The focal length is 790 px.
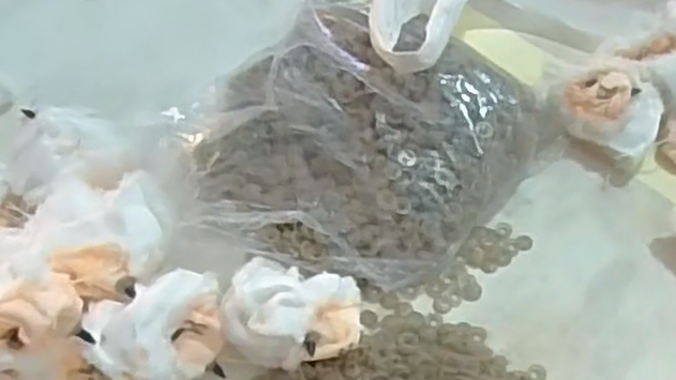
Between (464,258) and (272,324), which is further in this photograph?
(464,258)

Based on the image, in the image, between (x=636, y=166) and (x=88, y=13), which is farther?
(x=88, y=13)

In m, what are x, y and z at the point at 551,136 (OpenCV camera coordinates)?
(0.116, -0.029, 0.422)

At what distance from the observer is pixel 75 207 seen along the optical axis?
348 millimetres

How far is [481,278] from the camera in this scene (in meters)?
0.381

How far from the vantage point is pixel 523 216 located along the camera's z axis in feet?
1.319

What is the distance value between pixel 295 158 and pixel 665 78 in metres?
0.203

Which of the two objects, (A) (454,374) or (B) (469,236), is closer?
(A) (454,374)

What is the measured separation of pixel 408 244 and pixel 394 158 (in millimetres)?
44

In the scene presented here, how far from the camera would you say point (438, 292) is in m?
0.379

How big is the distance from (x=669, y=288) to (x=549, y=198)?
2.95 inches

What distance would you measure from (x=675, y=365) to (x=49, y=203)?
291mm

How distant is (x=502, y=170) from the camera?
15.50 inches

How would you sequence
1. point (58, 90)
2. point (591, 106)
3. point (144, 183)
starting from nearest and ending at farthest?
point (144, 183), point (591, 106), point (58, 90)

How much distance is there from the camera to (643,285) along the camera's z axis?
377mm

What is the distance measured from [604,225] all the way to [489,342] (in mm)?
94

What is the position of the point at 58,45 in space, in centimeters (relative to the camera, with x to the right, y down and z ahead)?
(-17.0, -8.8, 49.2)

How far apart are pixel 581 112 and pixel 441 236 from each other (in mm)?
112

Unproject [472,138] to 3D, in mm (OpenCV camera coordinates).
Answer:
(66, -25, 382)

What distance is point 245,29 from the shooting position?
1.659 ft

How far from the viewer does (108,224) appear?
34.2cm

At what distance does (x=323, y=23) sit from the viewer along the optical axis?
42.3cm

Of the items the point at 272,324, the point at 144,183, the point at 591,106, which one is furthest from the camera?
the point at 591,106
